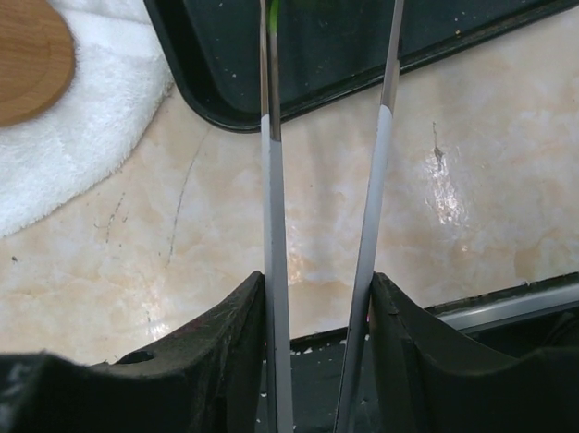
As viewed by the camera, the gripper fingers sit, relative to the white towel at [18, 168], on the right.
Since the white towel at [18, 168] won't move, the tray at [334, 31] must go to the left in the image to meet it.
